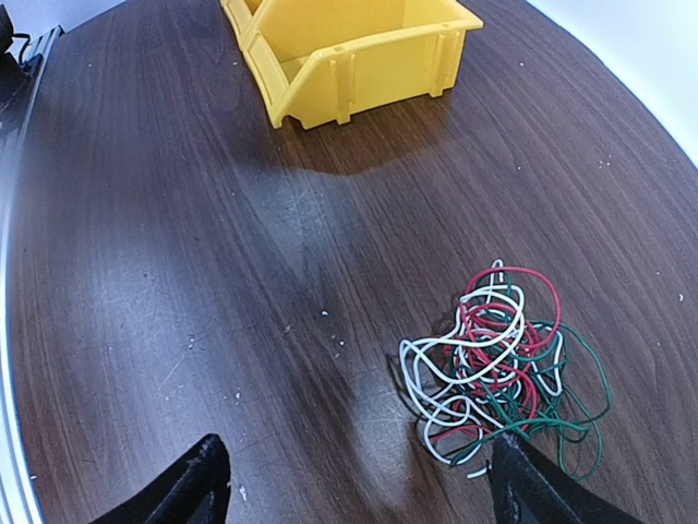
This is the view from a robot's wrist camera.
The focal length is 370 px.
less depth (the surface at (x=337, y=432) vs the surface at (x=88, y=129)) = the surface at (x=337, y=432)
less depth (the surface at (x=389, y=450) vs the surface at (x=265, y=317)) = the surface at (x=389, y=450)
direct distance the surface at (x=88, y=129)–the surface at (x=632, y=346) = 53.9 centimeters
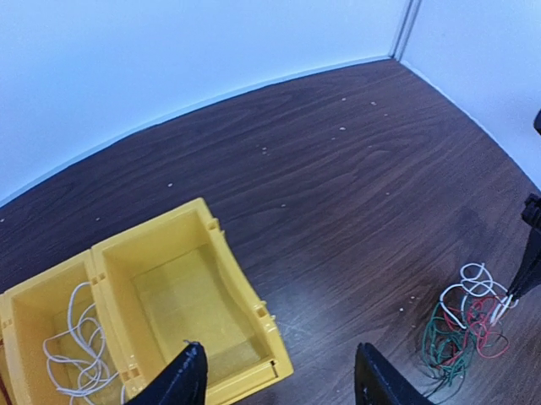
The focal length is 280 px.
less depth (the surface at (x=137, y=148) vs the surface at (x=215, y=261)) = the surface at (x=215, y=261)
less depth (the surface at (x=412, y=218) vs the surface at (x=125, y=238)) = the surface at (x=125, y=238)
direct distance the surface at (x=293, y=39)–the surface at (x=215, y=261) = 43.1 centimeters
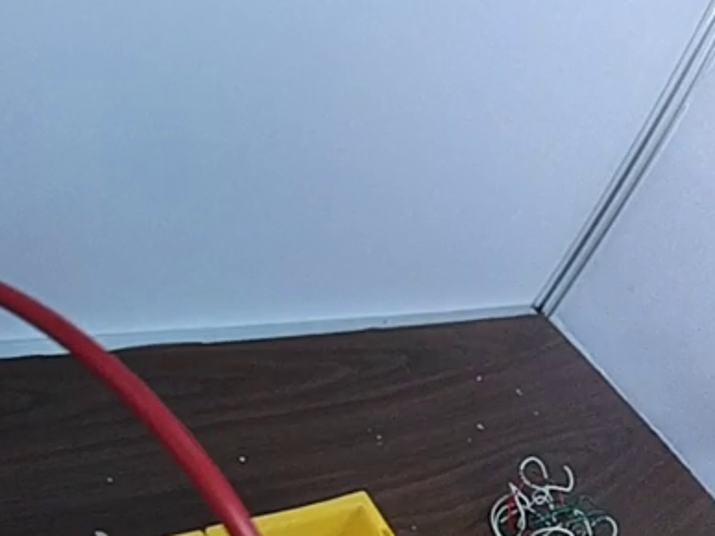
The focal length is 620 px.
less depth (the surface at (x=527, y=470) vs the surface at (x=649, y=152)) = the surface at (x=527, y=470)
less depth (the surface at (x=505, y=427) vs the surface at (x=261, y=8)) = the surface at (x=261, y=8)
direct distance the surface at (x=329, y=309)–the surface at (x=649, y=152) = 54.8 centimeters
